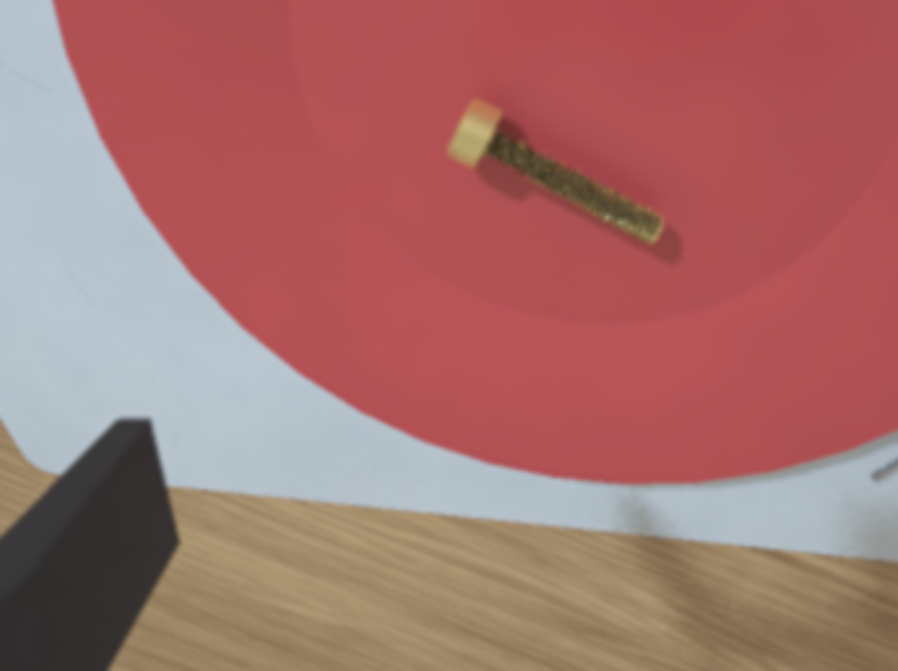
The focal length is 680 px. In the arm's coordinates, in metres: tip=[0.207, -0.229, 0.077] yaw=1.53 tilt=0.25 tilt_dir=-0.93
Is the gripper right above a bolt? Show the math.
Bolt: pixel (563, 180)
Spot straight below the gripper: (623, 172)
Gap right in the picture: about -0.013 m
Gap up in the picture: about 0.001 m
Picture right, in the arm's axes = (cos(yaw), sin(yaw)) = (cos(1.53), sin(1.53)) = (0.041, 0.999)
Picture up, in the arm's axes = (-sin(yaw), cos(yaw)) = (-0.999, 0.041)
Move = gap right * picture right + gap up * picture up = -0.013 * (0.041, 0.999) + 0.001 * (-0.999, 0.041) = (-0.002, -0.013) m
Goal = tip + move = (0.207, -0.229) + (-0.002, -0.013) = (0.205, -0.242) m
Length of the move = sqrt((-0.002)^2 + (-0.013)^2) = 0.013 m
Lined up (within 0.02 m)? 0.013 < 0.02, so yes
